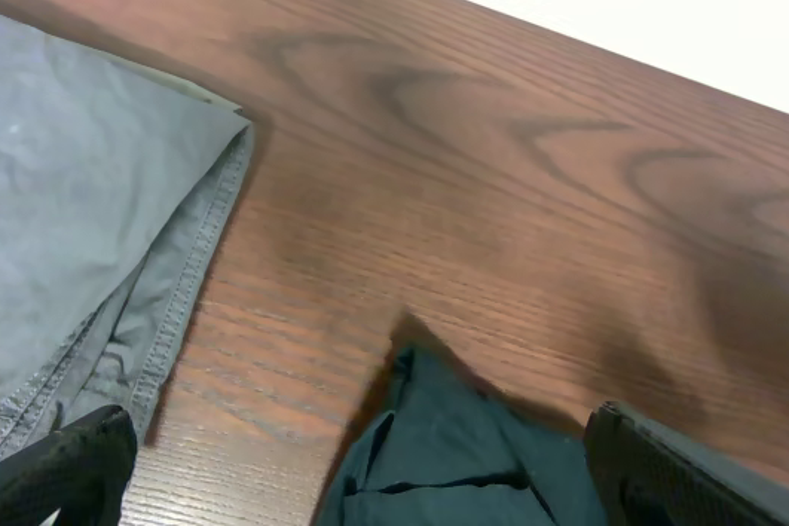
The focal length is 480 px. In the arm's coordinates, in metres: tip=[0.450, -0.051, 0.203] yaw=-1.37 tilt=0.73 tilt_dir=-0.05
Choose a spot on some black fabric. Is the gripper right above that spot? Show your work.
Black fabric: at (452, 464)
Going straight down, the gripper lands at: (286, 395)
Offset right in the picture ≈ 0.104 m
Offset up in the picture ≈ -0.042 m
Picture right, in the arm's axes = (cos(yaw), sin(yaw)) = (cos(-1.37), sin(-1.37)) = (0.199, -0.980)
Picture up, in the arm's axes = (-sin(yaw), cos(yaw)) = (0.980, 0.199)
Move = offset right * picture right + offset up * picture up = 0.104 * (0.199, -0.980) + (-0.042) * (0.980, 0.199) = (-0.020, -0.110) m
New position = tip + move = (0.450, -0.051) + (-0.020, -0.110) = (0.430, -0.161) m
Length of the move = sqrt((-0.020)^2 + (-0.110)^2) = 0.112 m
Lined up (within 0.02 m)? 0.112 >= 0.02, so no
